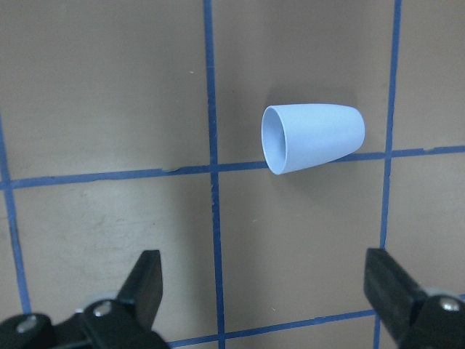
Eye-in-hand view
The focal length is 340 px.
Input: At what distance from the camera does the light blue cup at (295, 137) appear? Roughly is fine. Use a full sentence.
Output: The camera is separated from the light blue cup at (295, 137) by 36 centimeters.
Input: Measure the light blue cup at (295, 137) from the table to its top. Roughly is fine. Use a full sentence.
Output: The light blue cup at (295, 137) stands 8 centimeters high.
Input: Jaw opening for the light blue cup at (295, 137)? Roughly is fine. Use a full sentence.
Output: Side to side, the width of the light blue cup at (295, 137) is about 7 centimeters.
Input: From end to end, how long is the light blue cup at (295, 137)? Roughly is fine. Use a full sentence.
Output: At its longest, the light blue cup at (295, 137) measures roughly 12 centimeters.
